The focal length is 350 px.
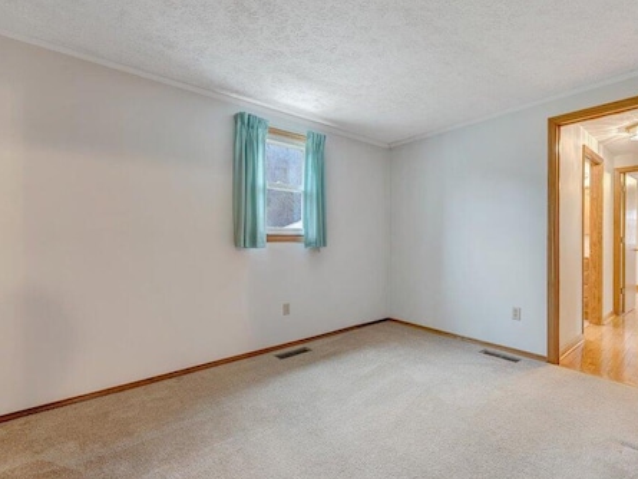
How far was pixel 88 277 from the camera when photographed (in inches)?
100

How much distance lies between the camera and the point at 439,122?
358 centimetres

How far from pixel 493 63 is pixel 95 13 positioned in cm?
246

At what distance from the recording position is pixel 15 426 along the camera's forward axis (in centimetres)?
220

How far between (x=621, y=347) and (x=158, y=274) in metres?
4.27

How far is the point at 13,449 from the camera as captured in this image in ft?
6.45

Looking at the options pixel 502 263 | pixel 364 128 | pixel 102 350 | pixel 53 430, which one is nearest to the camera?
pixel 53 430

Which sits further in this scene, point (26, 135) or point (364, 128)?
point (364, 128)

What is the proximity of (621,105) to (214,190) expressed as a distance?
10.8 feet

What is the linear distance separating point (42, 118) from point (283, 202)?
1.85 meters

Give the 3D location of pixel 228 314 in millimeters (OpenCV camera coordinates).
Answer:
(-752, 661, 3162)

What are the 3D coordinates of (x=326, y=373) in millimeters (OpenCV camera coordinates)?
(86, 1074, 2790)

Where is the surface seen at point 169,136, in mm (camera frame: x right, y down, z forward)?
(-1119, -792, 2879)

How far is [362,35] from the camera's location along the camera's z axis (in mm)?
2101

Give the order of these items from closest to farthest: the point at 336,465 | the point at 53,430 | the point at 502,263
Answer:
the point at 336,465, the point at 53,430, the point at 502,263

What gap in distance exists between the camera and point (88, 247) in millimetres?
2548

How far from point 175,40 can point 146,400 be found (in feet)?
7.61

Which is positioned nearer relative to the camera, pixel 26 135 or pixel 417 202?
pixel 26 135

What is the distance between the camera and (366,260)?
167 inches

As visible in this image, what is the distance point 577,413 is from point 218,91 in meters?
3.49

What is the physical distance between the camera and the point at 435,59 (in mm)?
2333

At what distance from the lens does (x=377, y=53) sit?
2305 millimetres
